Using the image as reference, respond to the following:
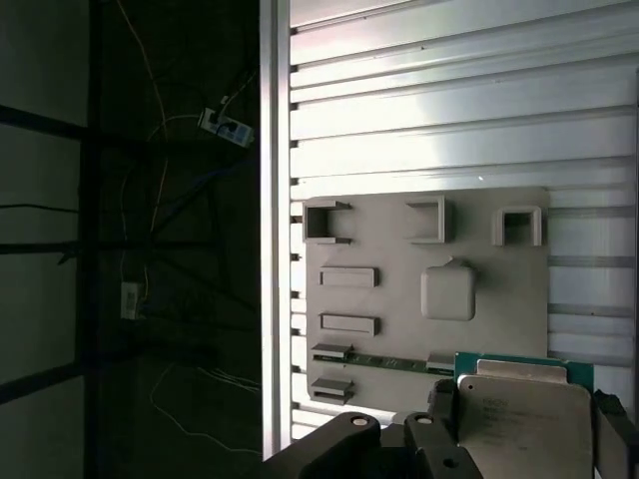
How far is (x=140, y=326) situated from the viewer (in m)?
1.476

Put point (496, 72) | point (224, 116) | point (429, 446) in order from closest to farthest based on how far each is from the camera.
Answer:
point (429, 446) < point (496, 72) < point (224, 116)

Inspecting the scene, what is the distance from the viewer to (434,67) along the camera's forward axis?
0.337 m

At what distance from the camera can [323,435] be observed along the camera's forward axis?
0.374 ft

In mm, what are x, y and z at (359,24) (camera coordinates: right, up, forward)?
(39, 204, 359)

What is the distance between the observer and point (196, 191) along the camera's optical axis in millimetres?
1369

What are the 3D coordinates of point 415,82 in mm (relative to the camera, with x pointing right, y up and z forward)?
(85, 144, 343)

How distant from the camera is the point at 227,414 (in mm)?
1337

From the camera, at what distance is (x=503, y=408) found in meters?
0.151

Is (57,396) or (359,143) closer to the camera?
(359,143)

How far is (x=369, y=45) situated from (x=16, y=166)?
138.9 cm

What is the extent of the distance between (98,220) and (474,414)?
65.46 inches

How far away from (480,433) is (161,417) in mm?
1554

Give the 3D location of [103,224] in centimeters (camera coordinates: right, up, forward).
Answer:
(-83.0, 9.0, 152.2)

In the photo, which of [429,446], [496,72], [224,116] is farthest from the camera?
[224,116]

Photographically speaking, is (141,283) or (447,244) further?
(141,283)

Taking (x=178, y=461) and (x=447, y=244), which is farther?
(x=178, y=461)

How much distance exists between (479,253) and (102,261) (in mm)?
1545

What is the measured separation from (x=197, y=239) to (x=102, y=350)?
2.080ft

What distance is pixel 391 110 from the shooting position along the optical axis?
350 millimetres

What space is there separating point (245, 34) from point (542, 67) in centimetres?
120.2

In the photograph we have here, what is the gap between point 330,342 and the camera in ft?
1.192

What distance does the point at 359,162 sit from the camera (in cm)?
36.1
